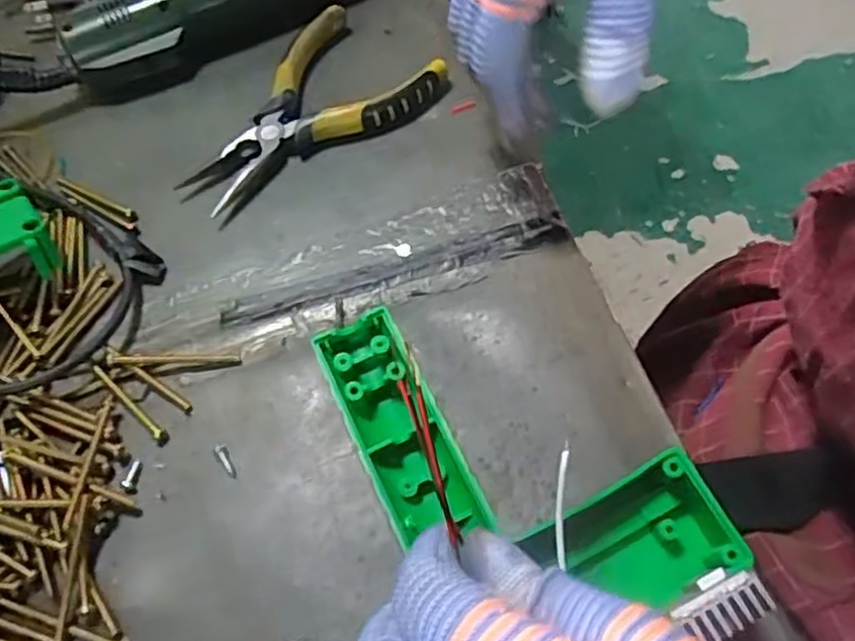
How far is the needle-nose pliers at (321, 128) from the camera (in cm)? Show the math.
Opposite edges: (346, 17), (177, 187)
Real size parallel to the image plane ≈ 13.2 cm
Apparent size = √((346 − 177)² + (187 − 17)²) = 240 px
Focal length ≈ 710 px
Depth = focal length × real size ÷ apparent size = 710 × 13.2 ÷ 240 = 39.0 cm
